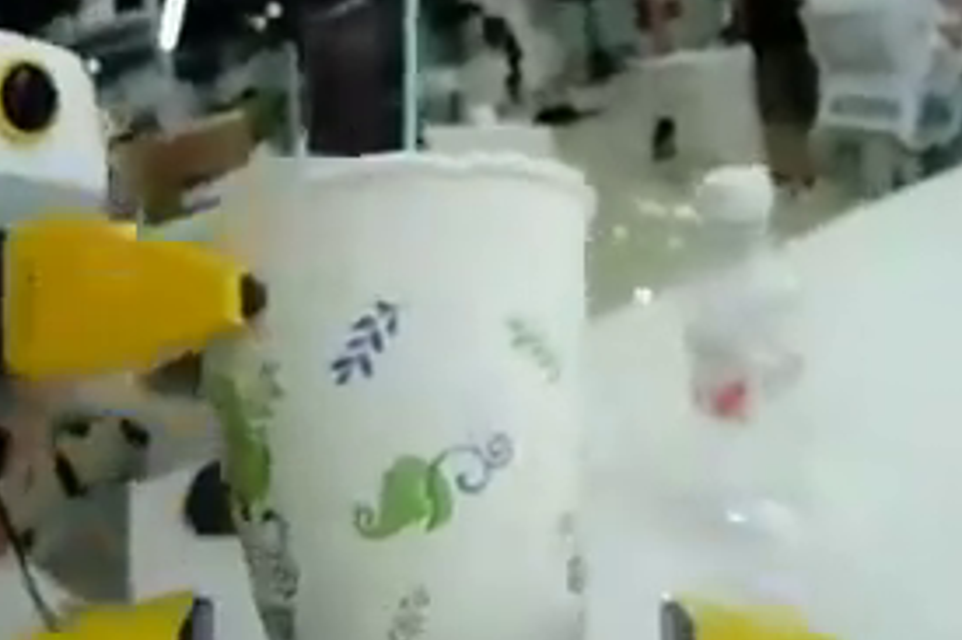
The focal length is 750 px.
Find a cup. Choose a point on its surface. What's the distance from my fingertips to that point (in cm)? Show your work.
Where the fingertips would meet: at (493, 586), depth ≈ 12.8 cm
Cup: at (397, 403), depth ≈ 9.5 cm
Forward = object depth - fingertip depth = 9.5 - 12.8 = -3.3 cm
Right of the fingertips ≈ -1.6 cm
Down from the fingertips ≈ -4.0 cm
Straight-line distance = √(forward² + right² + down²) = √((-3.3)² + (-1.6)² + (-4.0)²) = 5.4 cm
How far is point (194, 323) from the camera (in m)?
0.103
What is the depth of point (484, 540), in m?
0.094
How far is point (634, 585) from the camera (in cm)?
31.6
